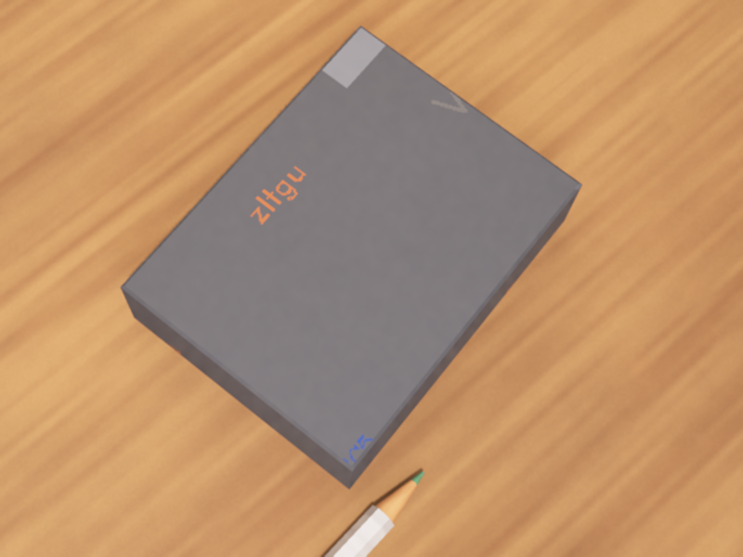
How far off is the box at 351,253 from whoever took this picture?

About 30.0 cm.

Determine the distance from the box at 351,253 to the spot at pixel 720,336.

They're about 9.9 cm apart.

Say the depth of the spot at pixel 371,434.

I'd say 28.6 cm.

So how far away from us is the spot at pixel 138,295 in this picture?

It's 29.4 cm away.

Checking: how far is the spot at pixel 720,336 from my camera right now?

I'd say 32.4 cm.

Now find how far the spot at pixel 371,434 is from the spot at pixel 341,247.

Straight line: 4.6 cm.

